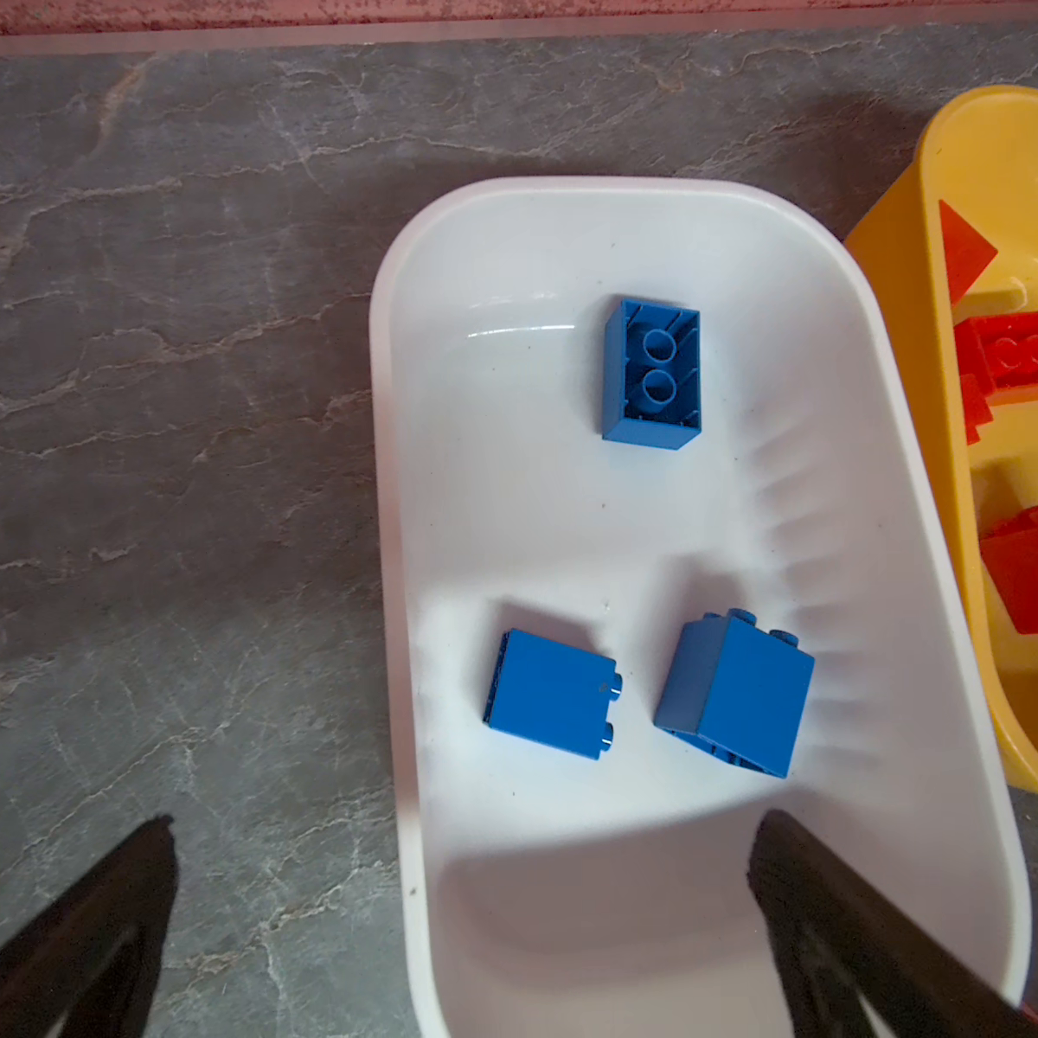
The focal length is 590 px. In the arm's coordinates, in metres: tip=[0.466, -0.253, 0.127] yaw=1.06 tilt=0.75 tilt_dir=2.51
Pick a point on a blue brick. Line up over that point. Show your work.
Blue brick: pixel (740, 675)
Spot straight below the gripper: (423, 769)
Offset right in the image ≈ 0.100 m
Offset up in the image ≈ 0.028 m
Image right, in the arm's axes = (cos(yaw), sin(yaw)) = (cos(1.06), sin(1.06)) = (0.489, 0.872)
Image up, in the arm's axes = (-sin(yaw), cos(yaw)) = (-0.872, 0.489)
Move = offset right * image right + offset up * image up = 0.100 * (0.489, 0.872) + 0.028 * (-0.872, 0.489) = (0.024, 0.101) m
New position = tip + move = (0.466, -0.253) + (0.024, 0.101) = (0.490, -0.152) m
Length of the move = sqrt(0.024^2 + 0.101^2) = 0.104 m
Lined up before moving (within 0.02 m)? 0.104 >= 0.02, so no
